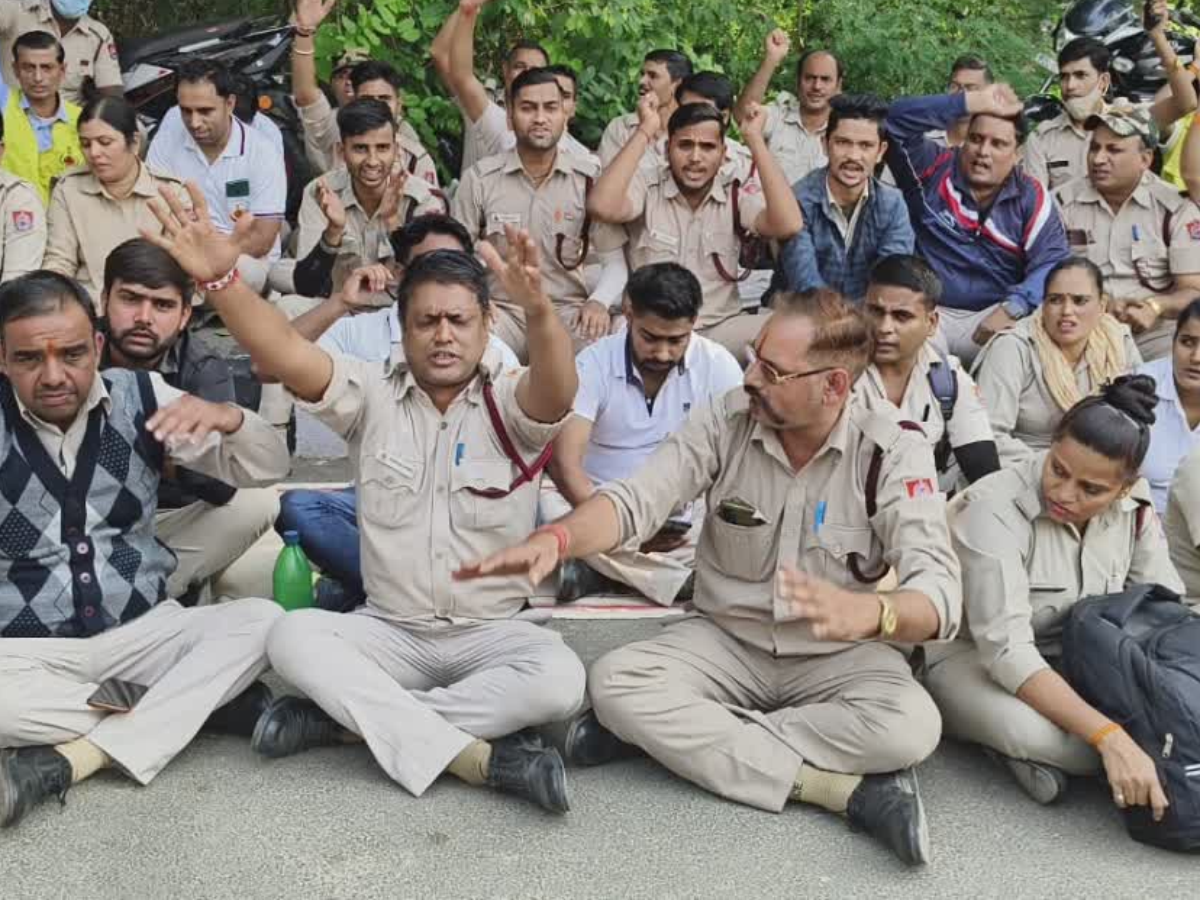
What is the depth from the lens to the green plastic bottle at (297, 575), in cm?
473.4
